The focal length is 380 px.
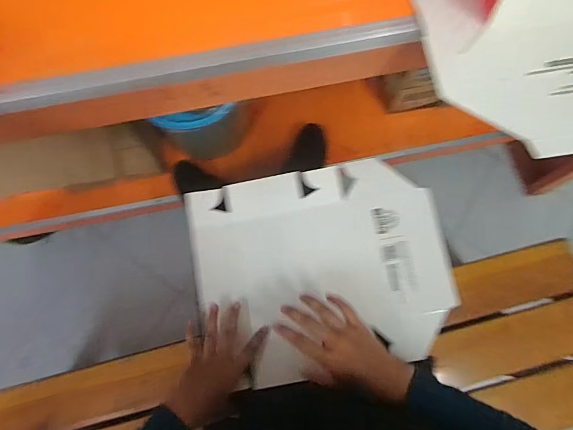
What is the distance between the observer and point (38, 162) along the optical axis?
2.548ft

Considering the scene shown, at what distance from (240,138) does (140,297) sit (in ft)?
1.83

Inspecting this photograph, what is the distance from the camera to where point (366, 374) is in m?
0.39

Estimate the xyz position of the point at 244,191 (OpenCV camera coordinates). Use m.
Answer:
(-0.062, -0.035, 0.563)

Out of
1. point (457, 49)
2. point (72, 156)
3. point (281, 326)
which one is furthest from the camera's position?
point (72, 156)

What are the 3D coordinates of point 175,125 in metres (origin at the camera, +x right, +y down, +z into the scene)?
(-0.237, -0.190, 0.808)

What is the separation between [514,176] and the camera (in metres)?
1.17

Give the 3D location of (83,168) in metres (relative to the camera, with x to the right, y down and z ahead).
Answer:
(-0.415, -0.095, 0.777)

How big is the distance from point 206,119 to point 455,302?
0.61 metres

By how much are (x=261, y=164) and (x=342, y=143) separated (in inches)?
10.15

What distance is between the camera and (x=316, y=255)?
1.798 feet

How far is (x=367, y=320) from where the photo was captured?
1.699 ft

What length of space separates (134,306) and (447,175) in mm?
1001

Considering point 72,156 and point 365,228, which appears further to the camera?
point 72,156

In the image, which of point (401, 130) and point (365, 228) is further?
point (401, 130)

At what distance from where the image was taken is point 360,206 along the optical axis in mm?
550

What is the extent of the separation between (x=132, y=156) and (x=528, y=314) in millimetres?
854

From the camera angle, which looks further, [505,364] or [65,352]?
[65,352]

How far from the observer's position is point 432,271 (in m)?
0.52

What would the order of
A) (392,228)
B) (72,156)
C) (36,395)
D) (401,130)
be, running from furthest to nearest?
(401,130) → (72,156) → (36,395) → (392,228)

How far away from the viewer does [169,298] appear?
1.15 meters

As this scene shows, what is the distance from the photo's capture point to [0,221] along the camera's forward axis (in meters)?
1.04

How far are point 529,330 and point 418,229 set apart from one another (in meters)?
0.35
